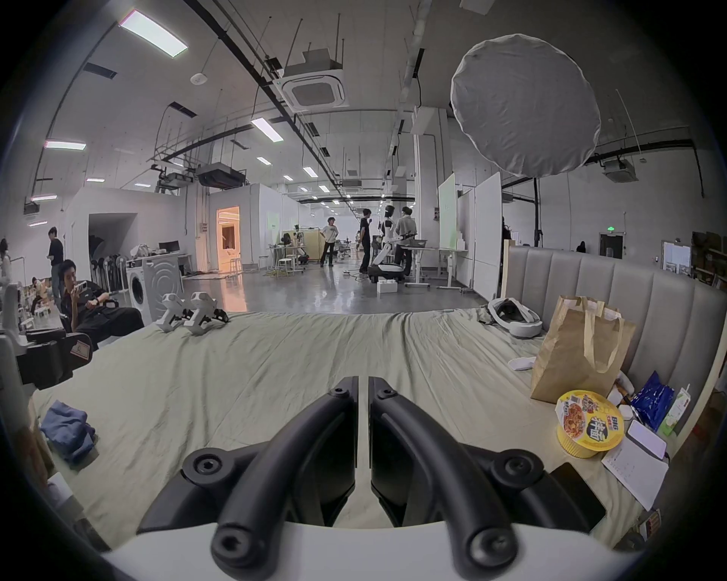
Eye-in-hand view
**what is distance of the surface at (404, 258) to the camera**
4.54 m

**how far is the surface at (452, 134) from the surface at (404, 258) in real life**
4.91 m

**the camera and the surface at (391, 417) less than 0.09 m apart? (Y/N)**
Y

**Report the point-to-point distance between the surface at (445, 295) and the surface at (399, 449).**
3.64 m

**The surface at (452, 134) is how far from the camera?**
5.39 m

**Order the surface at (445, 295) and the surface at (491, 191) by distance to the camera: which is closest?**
the surface at (491, 191)

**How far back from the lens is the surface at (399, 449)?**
0.06 m

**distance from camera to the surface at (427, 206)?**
5.56 m

